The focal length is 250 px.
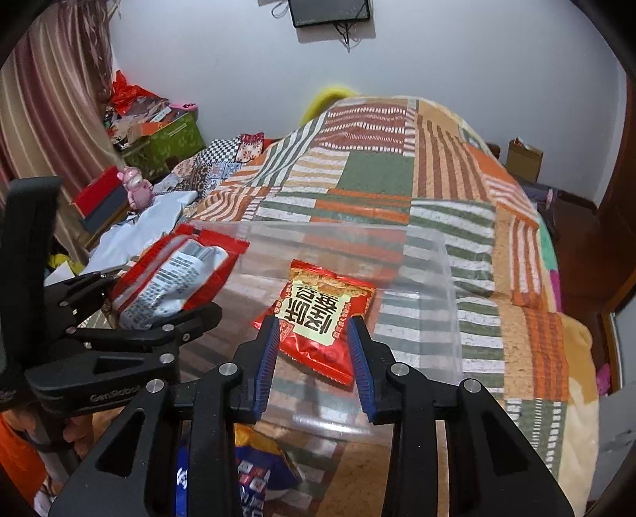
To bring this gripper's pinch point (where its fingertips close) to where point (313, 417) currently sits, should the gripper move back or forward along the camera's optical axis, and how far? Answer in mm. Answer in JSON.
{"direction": "forward", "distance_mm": 27}

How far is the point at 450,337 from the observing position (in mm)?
117

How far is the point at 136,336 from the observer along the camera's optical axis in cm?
9.9

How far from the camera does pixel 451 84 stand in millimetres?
891

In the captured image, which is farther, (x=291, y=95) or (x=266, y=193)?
(x=291, y=95)

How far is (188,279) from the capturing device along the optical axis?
14.7cm

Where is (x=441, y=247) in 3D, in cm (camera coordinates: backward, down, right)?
(-16.8, -1.3, 9.9)

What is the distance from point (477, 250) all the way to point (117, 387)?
34.9 cm

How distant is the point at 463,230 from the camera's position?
0.259 metres

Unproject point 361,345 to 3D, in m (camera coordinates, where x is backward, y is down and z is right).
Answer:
(-0.094, 0.033, 0.020)

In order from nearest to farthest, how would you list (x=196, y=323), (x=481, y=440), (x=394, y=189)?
(x=481, y=440) < (x=196, y=323) < (x=394, y=189)

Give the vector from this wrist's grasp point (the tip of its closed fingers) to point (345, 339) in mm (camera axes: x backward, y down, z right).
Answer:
(-47, 20, 24)

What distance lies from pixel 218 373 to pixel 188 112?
1.849 metres

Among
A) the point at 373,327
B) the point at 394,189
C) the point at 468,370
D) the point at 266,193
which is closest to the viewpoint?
the point at 468,370

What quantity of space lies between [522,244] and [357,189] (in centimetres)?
25.9

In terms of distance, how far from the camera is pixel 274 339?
10.2cm

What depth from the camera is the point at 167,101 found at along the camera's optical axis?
1.311 m

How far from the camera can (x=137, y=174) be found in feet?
2.609

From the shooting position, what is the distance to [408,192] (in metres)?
0.315

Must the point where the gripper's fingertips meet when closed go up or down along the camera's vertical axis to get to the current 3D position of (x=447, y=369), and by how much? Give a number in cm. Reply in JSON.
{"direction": "down", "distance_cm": 2.1}

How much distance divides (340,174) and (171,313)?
31.6 centimetres

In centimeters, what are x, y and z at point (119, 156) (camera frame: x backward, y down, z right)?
(-118.5, -74.3, -132.0)

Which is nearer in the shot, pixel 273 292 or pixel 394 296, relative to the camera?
pixel 394 296

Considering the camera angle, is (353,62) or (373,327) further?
(353,62)

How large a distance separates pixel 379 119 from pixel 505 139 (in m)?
1.273

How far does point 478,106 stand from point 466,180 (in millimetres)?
1202

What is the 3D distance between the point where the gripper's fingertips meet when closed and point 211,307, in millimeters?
70
